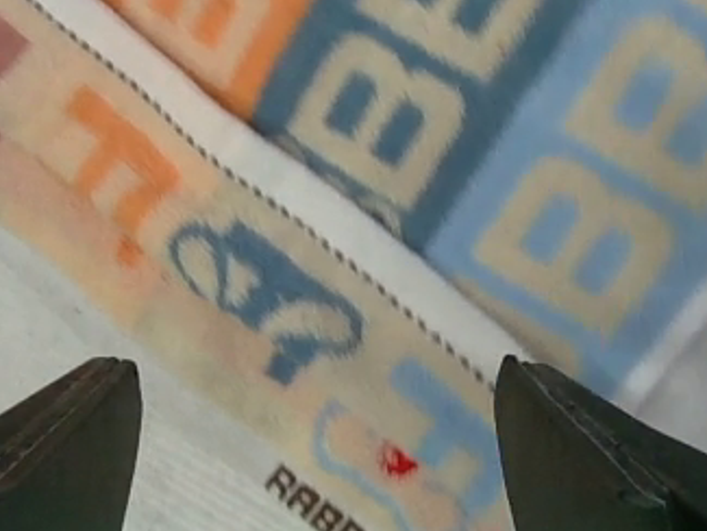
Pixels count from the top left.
* **measured depth of the RABBIT label @ (x=318, y=392):** 25.8 centimeters
* **Distance (the surface at (x=597, y=29), the RABBIT label @ (x=318, y=392)):** 12.8 centimeters
* **nearer the camera, the surface at (x=218, y=384) or the surface at (x=686, y=136):** the surface at (x=686, y=136)
* **3D dist the surface at (x=218, y=384) to the surface at (x=686, y=136):** 15.3 centimeters
* **closer: the surface at (x=597, y=29) or the surface at (x=140, y=240):** the surface at (x=597, y=29)
* **the surface at (x=449, y=270) observed depth:** 23.4 centimeters
* **camera range to the surface at (x=362, y=166):** 23.5 centimeters
* **the surface at (x=475, y=1) depth estimate:** 21.7 centimeters
